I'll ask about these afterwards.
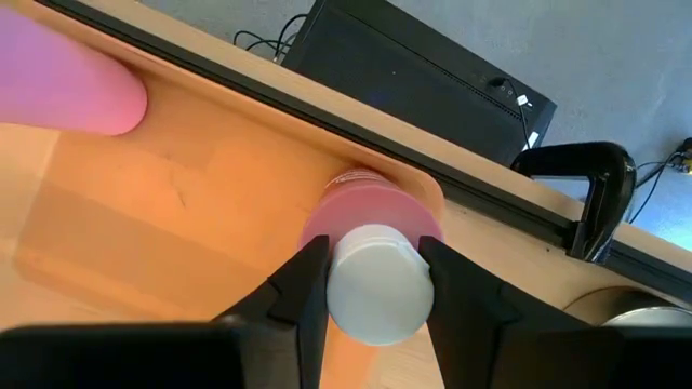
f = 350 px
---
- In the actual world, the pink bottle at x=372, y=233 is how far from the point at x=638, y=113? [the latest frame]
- 1.391 m
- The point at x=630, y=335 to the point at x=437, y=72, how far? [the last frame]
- 0.601 m
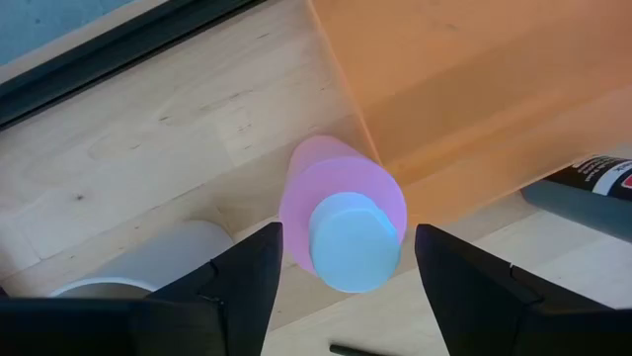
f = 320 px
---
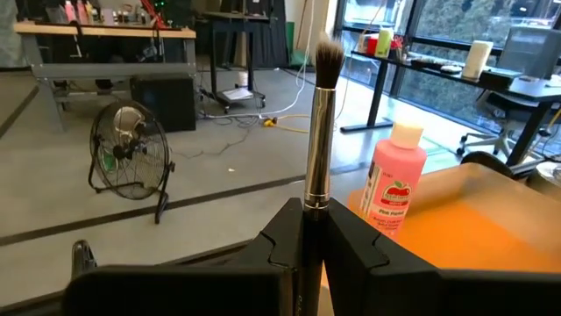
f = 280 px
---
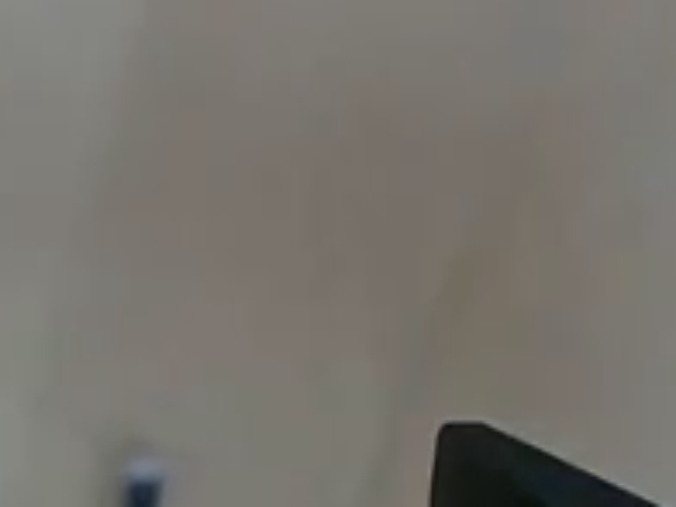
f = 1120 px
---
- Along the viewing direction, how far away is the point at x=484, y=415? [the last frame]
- 0.153 m
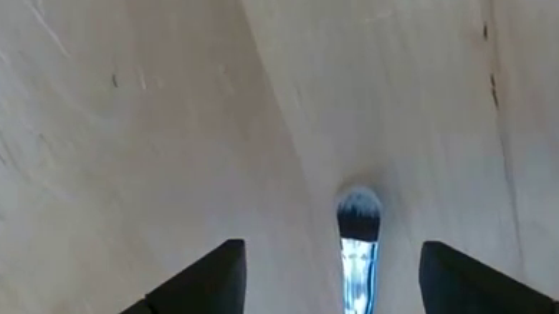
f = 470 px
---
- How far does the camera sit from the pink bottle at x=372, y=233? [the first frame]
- 0.093 m
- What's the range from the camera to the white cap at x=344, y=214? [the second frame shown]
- 0.094 m
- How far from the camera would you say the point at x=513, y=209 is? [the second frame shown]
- 0.268 m
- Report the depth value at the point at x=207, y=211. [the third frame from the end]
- 1.670 m
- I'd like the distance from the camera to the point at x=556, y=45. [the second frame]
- 0.244 m
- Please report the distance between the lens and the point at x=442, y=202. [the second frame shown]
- 0.265 m
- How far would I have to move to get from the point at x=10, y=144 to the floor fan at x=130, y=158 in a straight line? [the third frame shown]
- 1.393 m
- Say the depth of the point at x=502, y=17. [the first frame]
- 1.065 m
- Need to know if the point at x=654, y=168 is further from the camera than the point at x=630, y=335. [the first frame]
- yes
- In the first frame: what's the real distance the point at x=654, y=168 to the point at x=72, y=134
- 1.465 m
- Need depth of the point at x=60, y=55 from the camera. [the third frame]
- 2.239 m
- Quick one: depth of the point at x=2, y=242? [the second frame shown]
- 0.254 m
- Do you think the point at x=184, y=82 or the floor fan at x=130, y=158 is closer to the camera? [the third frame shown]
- the floor fan at x=130, y=158
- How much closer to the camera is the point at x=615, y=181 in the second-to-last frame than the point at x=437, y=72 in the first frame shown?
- 0.435 m
